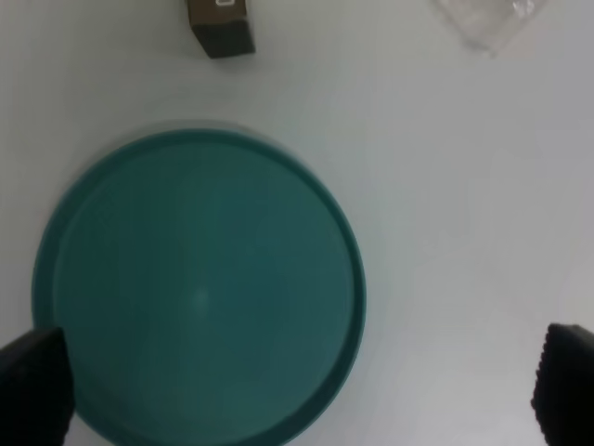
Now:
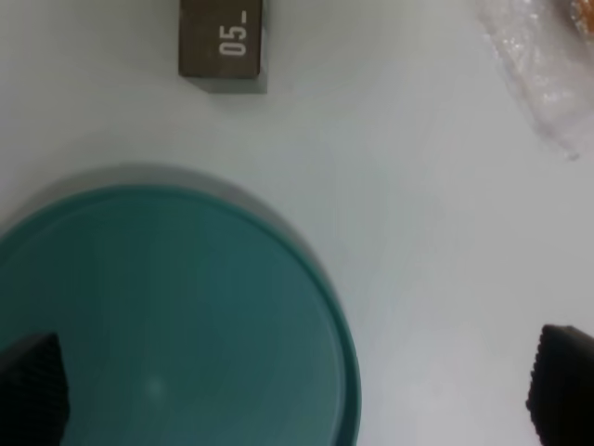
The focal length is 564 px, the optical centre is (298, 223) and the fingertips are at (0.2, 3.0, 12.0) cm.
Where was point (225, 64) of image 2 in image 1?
[221, 13]
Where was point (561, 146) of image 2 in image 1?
[483, 49]
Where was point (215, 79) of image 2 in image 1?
[216, 24]
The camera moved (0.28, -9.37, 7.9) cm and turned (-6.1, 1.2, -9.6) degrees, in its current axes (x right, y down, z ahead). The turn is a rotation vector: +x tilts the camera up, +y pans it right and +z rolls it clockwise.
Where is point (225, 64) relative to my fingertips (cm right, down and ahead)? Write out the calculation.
Match in image 1: (221, 13)
Lens distortion: small
Corrected for the turn = (221, 13) rotated by (6.1, -1.2, 9.6) degrees = (248, -71)
Shift in y = -71 - 64 = -135 px
Pixels from centre = -71 - 223 = -294 px
Depth = (focal length × move down - pixels from centre × move ahead) / shift = (564 × (-9.37) - (-294) × 7.9) / (-135) = (-5284.68 - (-2322.6)) / (-135) = -2962.08 / (-135) = 21.9 cm
Right of the camera = (x - centre x) × depth / focal length = (225 - 298) × 21.9 / 564 = -2.8 cm
Down from the camera = (y - centre y) × depth / focal length = (64 - 223) × 21.9 / 564 = -6.2 cm
Offset = (right, down, depth) - fingertips = (-2.8, -6.2, 21.9) - (0.2, 3.0, 12.0) = (-3.0, -9.2, 9.9) cm
Would the fingertips close on that exact spot? no
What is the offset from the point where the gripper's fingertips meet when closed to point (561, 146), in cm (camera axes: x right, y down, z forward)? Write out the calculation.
Match in image 1: (483, 49)
Lens distortion: small
Corrected for the turn = (483, 49) rotated by (6.1, -1.2, 9.6) degrees = (509, 17)
Shift in y = 17 - 146 = -129 px
Pixels from centre = 17 - 223 = -206 px
Depth = (focal length × move down - pixels from centre × move ahead) / shift = (564 × (-9.37) - (-206) × 7.9) / (-129) = (-5284.68 - (-1627.4)) / (-129) = -3657.28 / (-129) = 28.4 cm
Right of the camera ≈ 13.0 cm
Down from the camera ≈ -3.8 cm
Offset = (right, down, depth) - fingertips = (13.0, -3.8, 28.4) - (0.2, 3.0, 12.0) = (12.8, -6.8, 16.4) cm
Would the fingertips close on that exact spot? no
